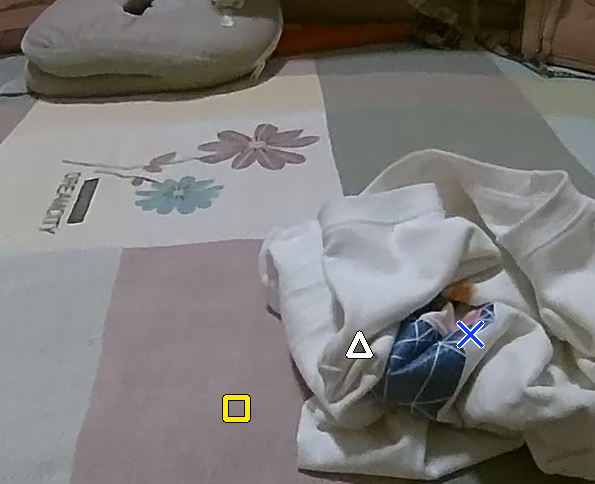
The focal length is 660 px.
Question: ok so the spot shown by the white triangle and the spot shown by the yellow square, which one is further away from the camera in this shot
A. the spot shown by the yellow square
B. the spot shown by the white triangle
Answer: A

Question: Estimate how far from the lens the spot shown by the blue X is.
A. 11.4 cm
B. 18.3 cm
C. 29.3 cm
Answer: C

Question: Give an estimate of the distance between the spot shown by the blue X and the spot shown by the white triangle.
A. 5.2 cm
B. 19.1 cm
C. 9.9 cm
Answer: A

